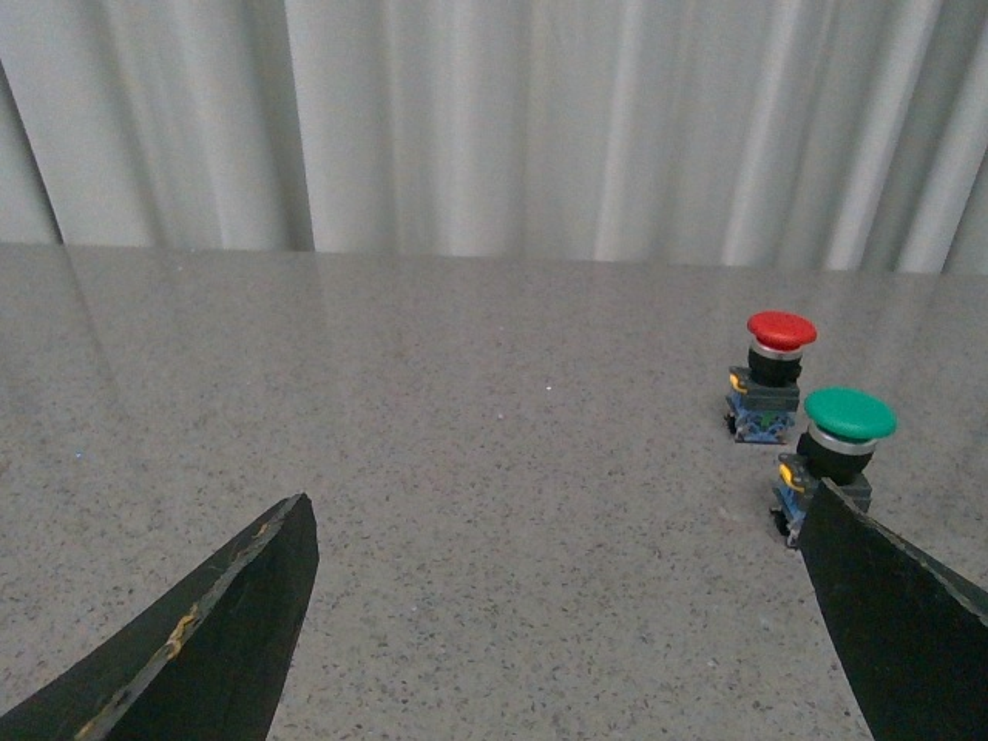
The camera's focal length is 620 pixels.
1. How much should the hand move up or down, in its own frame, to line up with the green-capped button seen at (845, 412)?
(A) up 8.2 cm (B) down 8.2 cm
(B) down 8.2 cm
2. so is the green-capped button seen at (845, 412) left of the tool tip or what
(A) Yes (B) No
(B) No
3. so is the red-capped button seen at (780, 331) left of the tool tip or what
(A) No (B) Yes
(A) No
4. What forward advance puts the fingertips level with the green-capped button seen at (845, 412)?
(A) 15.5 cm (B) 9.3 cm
(A) 15.5 cm
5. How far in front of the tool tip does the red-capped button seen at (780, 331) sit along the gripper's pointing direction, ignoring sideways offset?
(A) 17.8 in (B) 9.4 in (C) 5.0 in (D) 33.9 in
(B) 9.4 in
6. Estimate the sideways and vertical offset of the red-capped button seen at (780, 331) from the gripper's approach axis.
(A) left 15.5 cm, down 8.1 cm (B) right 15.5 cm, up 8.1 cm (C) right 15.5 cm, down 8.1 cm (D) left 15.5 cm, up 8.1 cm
(C) right 15.5 cm, down 8.1 cm
